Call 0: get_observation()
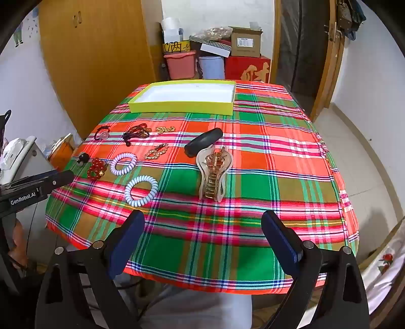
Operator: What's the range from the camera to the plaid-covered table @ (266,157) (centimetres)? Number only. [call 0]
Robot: 25.0
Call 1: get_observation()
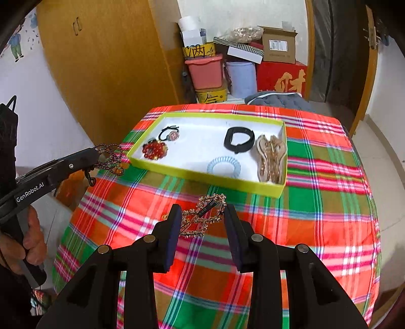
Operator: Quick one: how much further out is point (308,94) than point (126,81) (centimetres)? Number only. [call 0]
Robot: 77.7
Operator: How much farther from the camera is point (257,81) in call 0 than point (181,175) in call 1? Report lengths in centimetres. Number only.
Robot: 87.0
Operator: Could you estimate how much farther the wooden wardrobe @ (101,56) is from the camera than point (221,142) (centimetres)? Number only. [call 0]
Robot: 30.2
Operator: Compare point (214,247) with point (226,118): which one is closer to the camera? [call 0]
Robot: point (214,247)
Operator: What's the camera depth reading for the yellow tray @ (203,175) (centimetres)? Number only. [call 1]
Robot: 22.4
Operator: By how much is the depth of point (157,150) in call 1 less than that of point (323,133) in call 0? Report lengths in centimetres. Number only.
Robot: 80.6
